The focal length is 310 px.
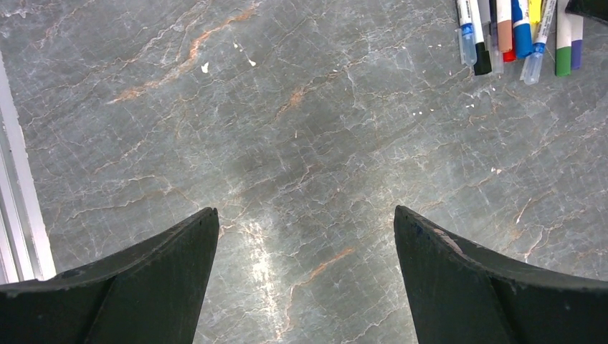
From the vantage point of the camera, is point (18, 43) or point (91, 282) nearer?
point (91, 282)

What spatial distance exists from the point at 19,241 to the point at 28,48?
186 mm

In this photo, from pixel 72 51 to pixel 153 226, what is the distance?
0.19 m

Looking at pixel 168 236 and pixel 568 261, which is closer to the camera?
pixel 168 236

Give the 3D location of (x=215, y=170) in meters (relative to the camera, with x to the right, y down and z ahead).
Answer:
(-0.094, -0.002, 0.313)

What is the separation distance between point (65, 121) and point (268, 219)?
220 millimetres

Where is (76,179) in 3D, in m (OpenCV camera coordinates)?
(-0.228, 0.006, 0.300)

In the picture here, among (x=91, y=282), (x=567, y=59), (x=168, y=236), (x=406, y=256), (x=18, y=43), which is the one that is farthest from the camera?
(x=567, y=59)

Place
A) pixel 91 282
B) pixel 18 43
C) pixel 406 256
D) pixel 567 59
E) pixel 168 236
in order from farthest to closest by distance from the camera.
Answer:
pixel 567 59 > pixel 18 43 > pixel 406 256 > pixel 168 236 > pixel 91 282

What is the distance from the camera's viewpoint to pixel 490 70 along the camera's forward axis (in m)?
0.33

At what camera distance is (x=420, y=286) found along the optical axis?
113 millimetres

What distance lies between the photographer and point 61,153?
0.30m

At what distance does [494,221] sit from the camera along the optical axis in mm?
342

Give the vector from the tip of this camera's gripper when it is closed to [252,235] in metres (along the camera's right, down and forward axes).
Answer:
(-0.055, 0.045, 0.168)

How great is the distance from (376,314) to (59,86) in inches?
15.51

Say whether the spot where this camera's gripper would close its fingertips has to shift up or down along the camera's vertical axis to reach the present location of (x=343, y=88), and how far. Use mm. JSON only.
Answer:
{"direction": "up", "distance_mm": 107}

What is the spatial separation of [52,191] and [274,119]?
0.747ft

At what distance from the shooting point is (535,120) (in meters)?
0.35

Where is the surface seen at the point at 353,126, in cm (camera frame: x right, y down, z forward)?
(4.6, -4.9, 32.6)

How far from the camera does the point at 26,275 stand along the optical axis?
297 millimetres

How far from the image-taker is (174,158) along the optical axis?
1.014ft

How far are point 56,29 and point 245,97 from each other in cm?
19.2

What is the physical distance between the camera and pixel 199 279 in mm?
121

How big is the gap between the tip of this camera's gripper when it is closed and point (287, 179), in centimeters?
17.2

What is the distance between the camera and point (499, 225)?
0.34 m

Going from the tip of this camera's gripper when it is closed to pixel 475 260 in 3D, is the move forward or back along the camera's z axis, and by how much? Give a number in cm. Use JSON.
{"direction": "back", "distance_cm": 6.8}

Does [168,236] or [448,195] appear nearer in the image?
[168,236]
